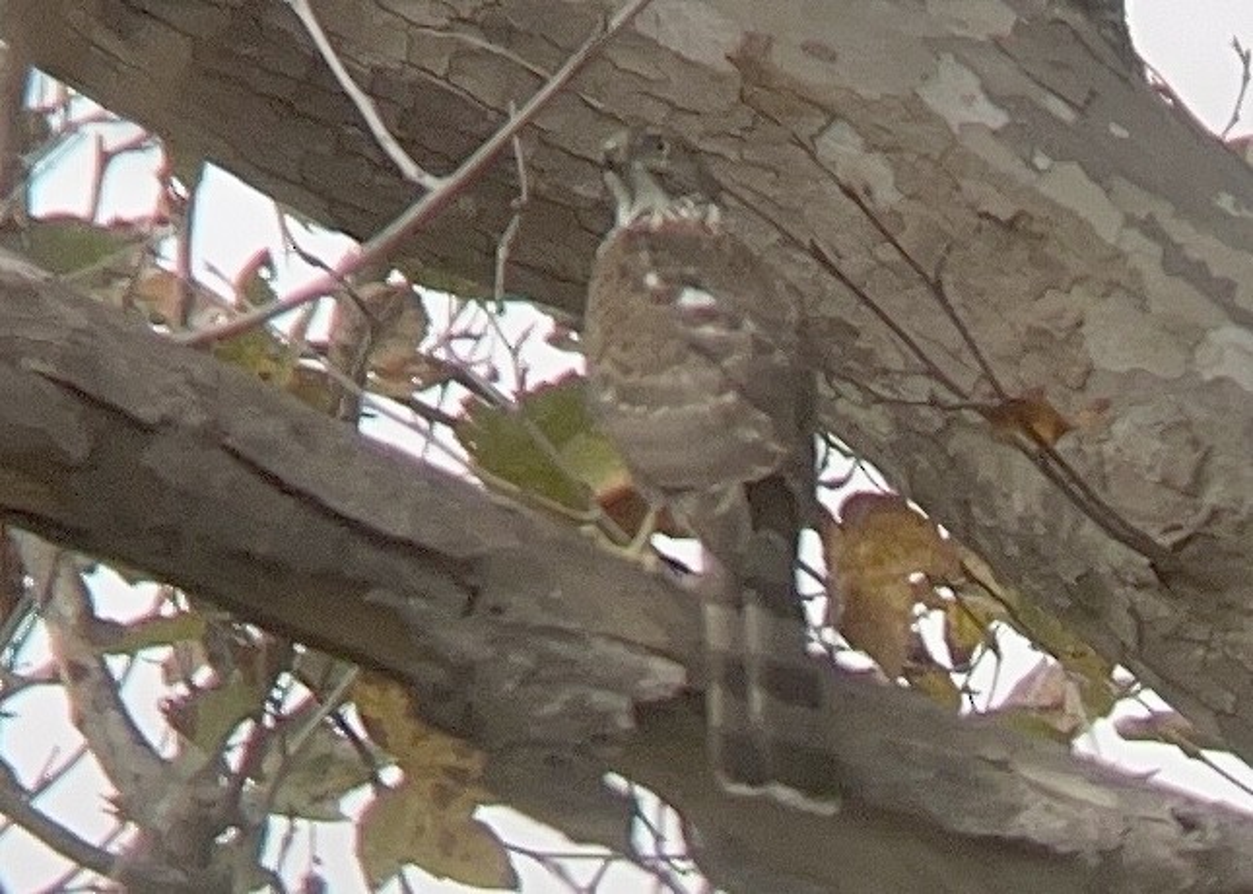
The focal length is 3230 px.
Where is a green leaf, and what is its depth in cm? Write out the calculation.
Location: (531, 453)
Opposite edges: (463, 420), (620, 467)
Span in pixels = √((620 - 463)² + (467 - 420)²) = 164 px
True span ≈ 9.8 cm
Distance = focal length · true span / span in pixels = 3230 · 9.8 / 164 = 193.0 cm
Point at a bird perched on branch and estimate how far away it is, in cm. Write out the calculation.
Location: (711, 440)
Opposite edges: (647, 131), (787, 784)
Span in pixels = √((787 - 647)² + (784 - 131)²) = 668 px
True span ≈ 38.0 cm
Distance = focal length · true span / span in pixels = 3230 · 38.0 / 668 = 183.7 cm
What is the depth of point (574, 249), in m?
2.082
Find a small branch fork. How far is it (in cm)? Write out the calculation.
Location: (968, 339)
Opposite edges: (797, 140), (1158, 568)
Span in pixels = √((1158 - 797)² + (568 - 140)²) = 560 px
True span ≈ 32.1 cm
Distance = focal length · true span / span in pixels = 3230 · 32.1 / 560 = 185.1 cm
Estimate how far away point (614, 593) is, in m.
1.686
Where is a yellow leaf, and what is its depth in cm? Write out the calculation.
Location: (884, 572)
Opposite edges: (884, 671), (886, 494)
Span in pixels = √((886 - 884)² + (671 - 494)²) = 177 px
True span ≈ 10.5 cm
Distance = focal length · true span / span in pixels = 3230 · 10.5 / 177 = 191.6 cm
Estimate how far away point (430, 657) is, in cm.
163.2
